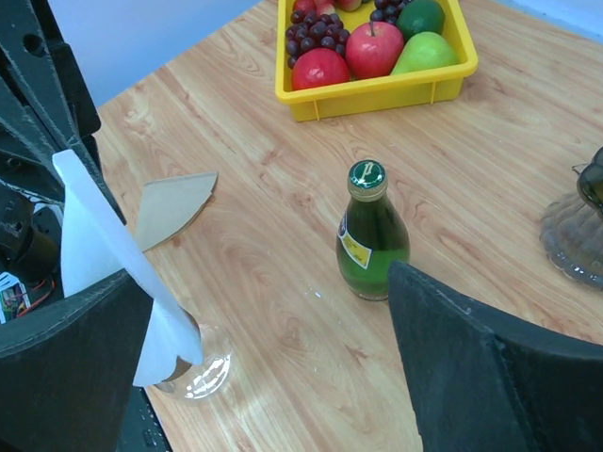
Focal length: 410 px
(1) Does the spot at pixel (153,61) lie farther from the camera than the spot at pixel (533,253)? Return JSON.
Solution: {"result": true}
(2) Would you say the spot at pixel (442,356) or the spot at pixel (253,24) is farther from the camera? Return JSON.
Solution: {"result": "spot at pixel (253,24)"}
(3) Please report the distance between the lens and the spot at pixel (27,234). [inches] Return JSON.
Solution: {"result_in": 18.3}
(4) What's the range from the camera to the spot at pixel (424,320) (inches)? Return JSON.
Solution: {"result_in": 4.4}
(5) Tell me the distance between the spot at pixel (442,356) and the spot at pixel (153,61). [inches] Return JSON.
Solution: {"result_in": 31.3}
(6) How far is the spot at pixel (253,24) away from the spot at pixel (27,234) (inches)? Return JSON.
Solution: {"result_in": 20.2}
